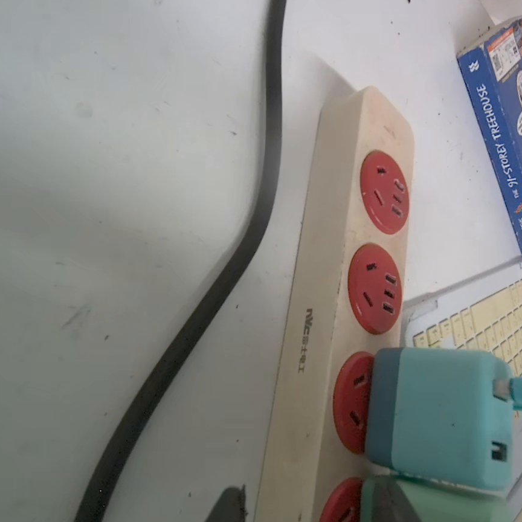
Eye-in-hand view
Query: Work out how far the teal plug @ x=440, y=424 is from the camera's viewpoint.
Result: Approx. 138mm.
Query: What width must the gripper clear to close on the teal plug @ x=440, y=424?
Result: Approx. 50mm.
